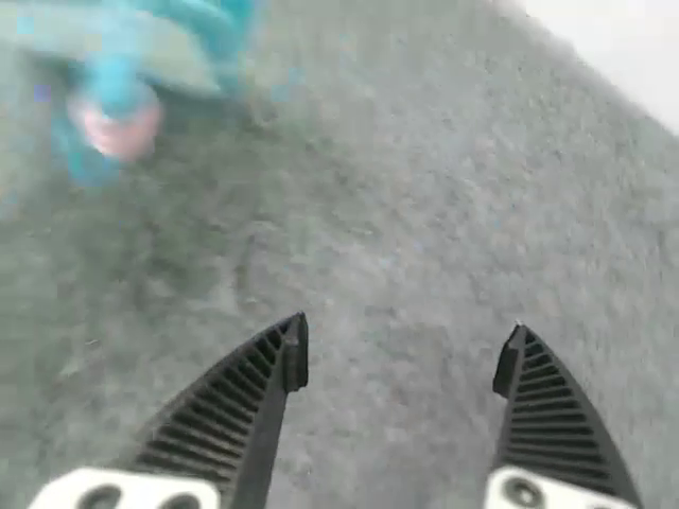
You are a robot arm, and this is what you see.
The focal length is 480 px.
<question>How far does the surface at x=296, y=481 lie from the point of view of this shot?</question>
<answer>24.0 cm.</answer>
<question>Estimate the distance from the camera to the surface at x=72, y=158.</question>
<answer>25.1 cm.</answer>
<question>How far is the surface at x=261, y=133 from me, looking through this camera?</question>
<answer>28.7 cm.</answer>
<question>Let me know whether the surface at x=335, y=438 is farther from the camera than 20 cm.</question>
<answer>Yes.</answer>
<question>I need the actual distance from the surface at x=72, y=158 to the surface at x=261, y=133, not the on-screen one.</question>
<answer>10.1 cm.</answer>
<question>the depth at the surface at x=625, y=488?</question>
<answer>7.6 cm.</answer>
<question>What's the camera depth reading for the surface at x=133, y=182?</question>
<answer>25.7 cm.</answer>
